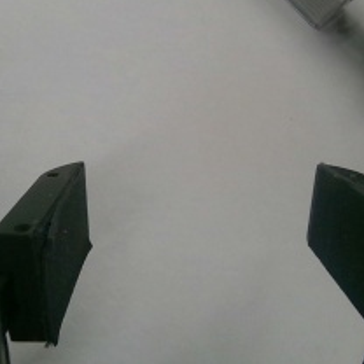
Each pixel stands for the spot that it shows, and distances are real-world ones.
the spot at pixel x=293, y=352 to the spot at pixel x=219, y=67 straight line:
18 centimetres
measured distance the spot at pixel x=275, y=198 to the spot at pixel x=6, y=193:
15 centimetres
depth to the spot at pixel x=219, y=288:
18 centimetres
